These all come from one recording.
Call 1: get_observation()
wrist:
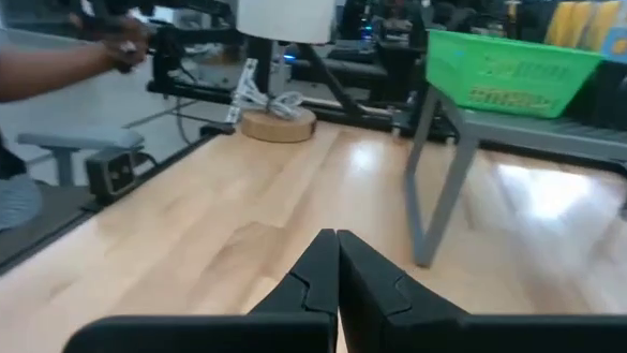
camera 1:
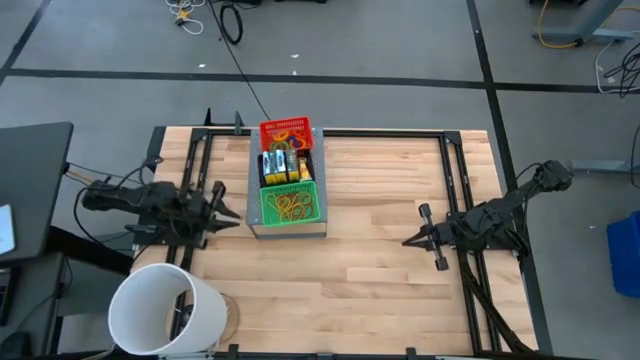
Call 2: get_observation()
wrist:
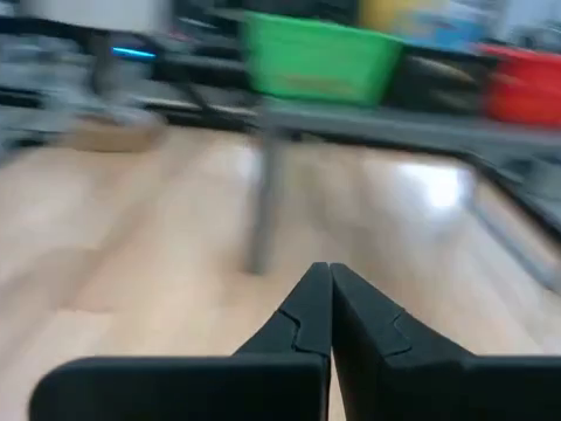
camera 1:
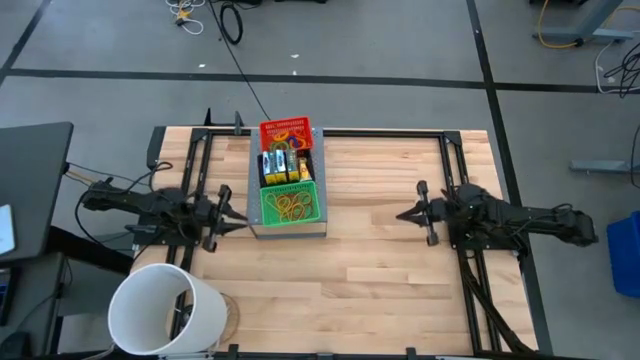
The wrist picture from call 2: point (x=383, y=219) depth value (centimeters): 49.5
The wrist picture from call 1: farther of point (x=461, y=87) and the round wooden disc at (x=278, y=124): round wooden disc at (x=278, y=124)
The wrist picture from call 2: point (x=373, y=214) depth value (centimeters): 50.6
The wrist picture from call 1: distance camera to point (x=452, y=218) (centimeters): 44.6
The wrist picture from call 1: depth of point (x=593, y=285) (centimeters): 35.2
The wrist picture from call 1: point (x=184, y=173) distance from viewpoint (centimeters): 47.9
